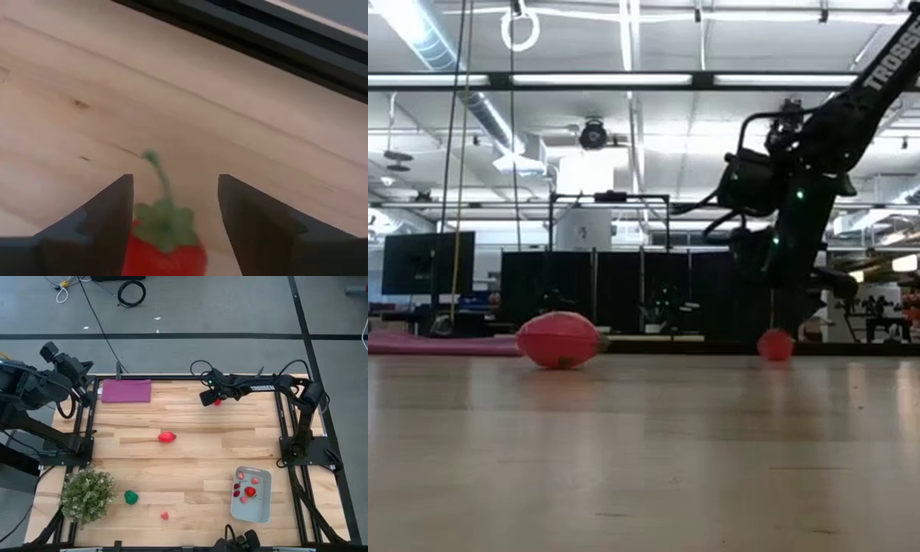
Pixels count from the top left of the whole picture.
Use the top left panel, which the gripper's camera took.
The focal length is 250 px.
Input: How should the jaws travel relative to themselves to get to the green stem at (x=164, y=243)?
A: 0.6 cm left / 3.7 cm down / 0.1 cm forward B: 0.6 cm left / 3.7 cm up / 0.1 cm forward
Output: A: 0.6 cm left / 3.7 cm down / 0.1 cm forward
